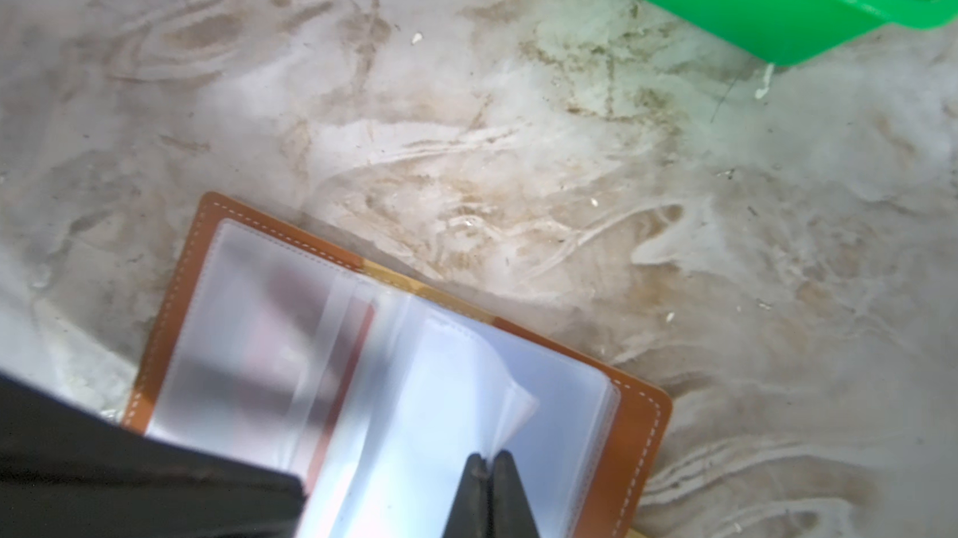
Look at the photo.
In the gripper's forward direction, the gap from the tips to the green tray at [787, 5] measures 1.8in.
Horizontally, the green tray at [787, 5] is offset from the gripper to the right.
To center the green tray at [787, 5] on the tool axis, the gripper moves 2.8in to the right and 3.8in up.
